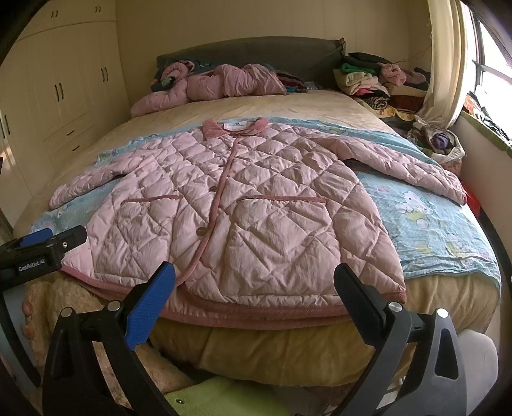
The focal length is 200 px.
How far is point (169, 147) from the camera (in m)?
0.556
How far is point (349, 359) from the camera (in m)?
0.176
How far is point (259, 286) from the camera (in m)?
0.209
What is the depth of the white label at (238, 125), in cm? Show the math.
Actual span ≈ 8.3 cm
Opposite edges: (223, 127), (247, 125)
Span in pixels = √((247 - 223)² + (127 - 125)²) = 24 px
Depth = focal length × actual span / span in pixels = 200 × 8.3 / 24 = 69.2 cm
